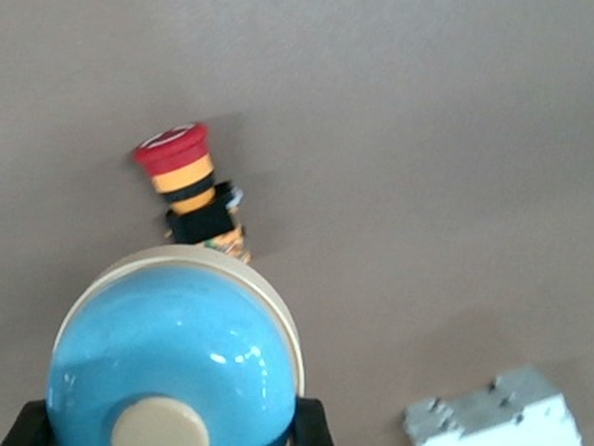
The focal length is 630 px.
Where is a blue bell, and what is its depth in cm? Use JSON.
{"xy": [174, 406], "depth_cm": 12.3}
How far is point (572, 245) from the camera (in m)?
0.334
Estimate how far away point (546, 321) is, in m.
0.343
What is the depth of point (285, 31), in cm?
31.2
